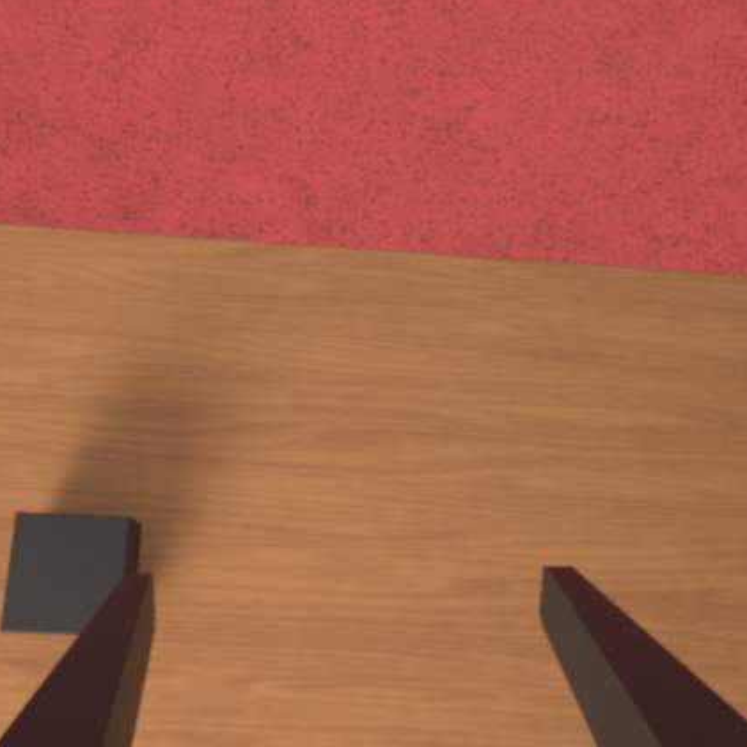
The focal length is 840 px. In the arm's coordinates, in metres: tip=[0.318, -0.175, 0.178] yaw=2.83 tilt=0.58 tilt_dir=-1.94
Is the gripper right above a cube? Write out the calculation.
Cube: at (64, 570)
Going straight down, the gripper lands at: (275, 589)
Offset right in the image ≈ -0.087 m
Offset up in the image ≈ 0.009 m
Image right, in the arm's axes = (cos(yaw), sin(yaw)) = (cos(2.83), sin(2.83)) = (-0.952, 0.307)
Image up, in the arm's axes = (-sin(yaw), cos(yaw)) = (-0.307, -0.952)
Move = offset right × image right + offset up × image up = -0.087 × (-0.952, 0.307) + 0.009 × (-0.307, -0.952) = (0.080, -0.035) m
New position = tip + move = (0.318, -0.175) + (0.080, -0.035) = (0.398, -0.210) m
Distance to move = √(0.080² + (-0.035)²) = 0.087 m
Lined up (within 0.02 m)? 0.087 ≥ 0.02, so no
